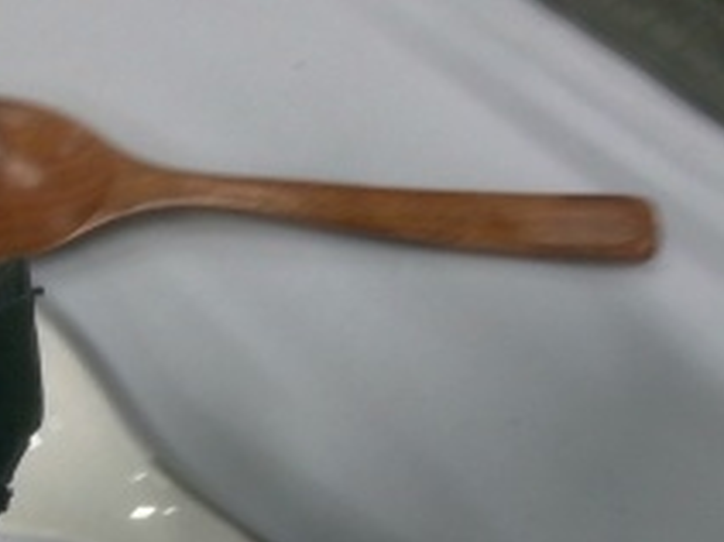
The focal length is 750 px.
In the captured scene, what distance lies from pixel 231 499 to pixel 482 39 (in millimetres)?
128

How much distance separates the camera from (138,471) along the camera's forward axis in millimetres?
145

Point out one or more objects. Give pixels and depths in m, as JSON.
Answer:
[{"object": "wooden spoon", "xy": [166, 193], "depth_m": 0.159}, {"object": "white spoon", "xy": [118, 519], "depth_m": 0.141}]

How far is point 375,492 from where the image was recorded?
145 millimetres

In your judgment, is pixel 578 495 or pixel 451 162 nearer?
pixel 578 495

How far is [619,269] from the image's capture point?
166 mm

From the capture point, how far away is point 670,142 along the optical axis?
18.1 cm

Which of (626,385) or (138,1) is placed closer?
(626,385)

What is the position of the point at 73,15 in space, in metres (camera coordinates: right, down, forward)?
(-0.077, -0.068, 0.193)

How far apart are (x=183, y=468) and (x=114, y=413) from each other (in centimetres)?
1.8

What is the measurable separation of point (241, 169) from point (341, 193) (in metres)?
0.027

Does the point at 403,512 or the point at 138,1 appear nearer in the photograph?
the point at 403,512

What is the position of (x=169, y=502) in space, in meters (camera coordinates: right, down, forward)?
(-0.037, 0.044, 0.143)

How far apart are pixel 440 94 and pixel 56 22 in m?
0.103

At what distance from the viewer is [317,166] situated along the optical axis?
0.575 ft

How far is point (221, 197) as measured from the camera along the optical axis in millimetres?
160

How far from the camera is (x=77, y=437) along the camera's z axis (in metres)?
0.147

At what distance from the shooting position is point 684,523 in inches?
5.70
